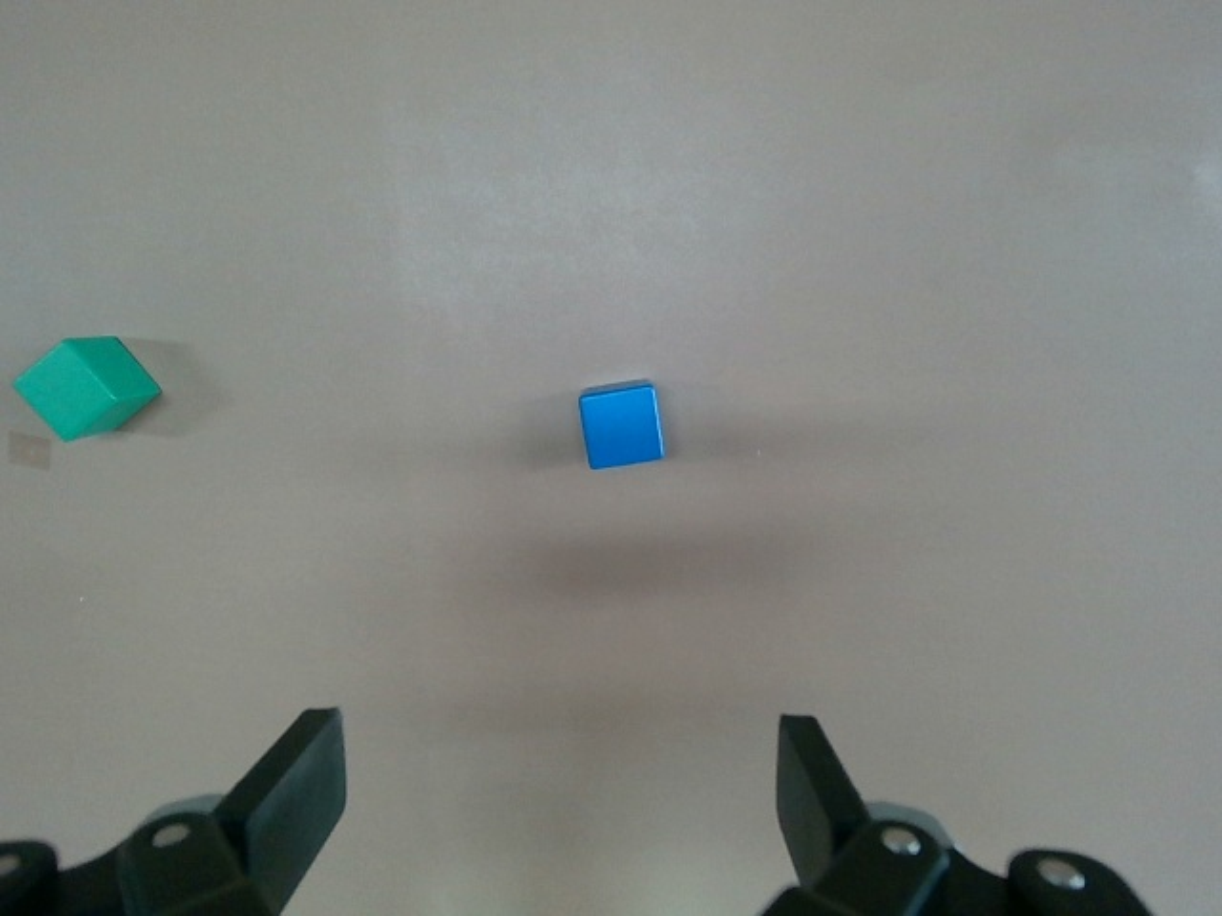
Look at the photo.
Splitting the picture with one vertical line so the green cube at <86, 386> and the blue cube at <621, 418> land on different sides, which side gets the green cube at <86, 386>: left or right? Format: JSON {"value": "left"}
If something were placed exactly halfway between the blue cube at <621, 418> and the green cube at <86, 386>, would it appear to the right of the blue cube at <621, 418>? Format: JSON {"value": "no"}
